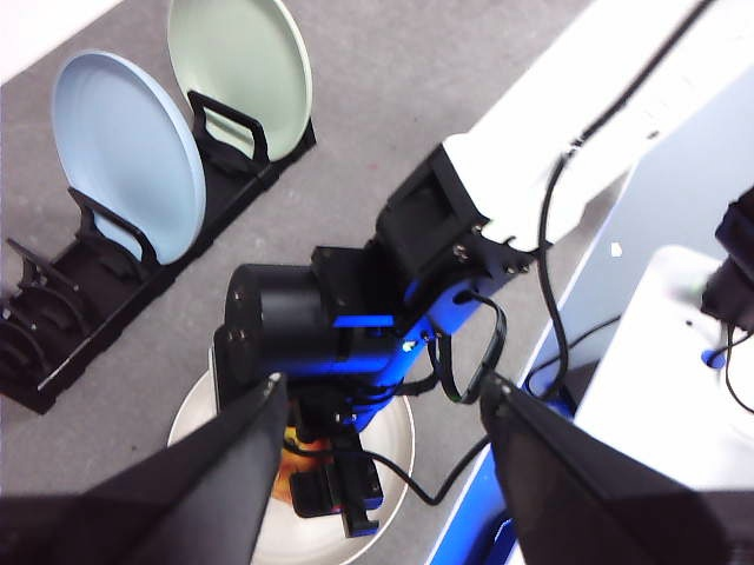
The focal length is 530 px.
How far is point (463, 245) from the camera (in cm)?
23.9
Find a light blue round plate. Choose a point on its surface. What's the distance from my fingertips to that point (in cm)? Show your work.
Where the fingertips would meet: at (389, 411), depth ≈ 12.3 cm
Light blue round plate: at (126, 146), depth ≈ 51.5 cm
Ahead = object depth - fingertip depth = 51.5 - 12.3 = 39.2 cm
Right of the fingertips ≈ -24.9 cm
Down from the fingertips ≈ -16.1 cm
Distance = sqrt(ahead^2 + right^2 + down^2) = sqrt(39.2^2 + (-24.9)^2 + (-16.1)^2) = 49.2 cm
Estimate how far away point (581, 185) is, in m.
0.238
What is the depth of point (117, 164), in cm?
53.2
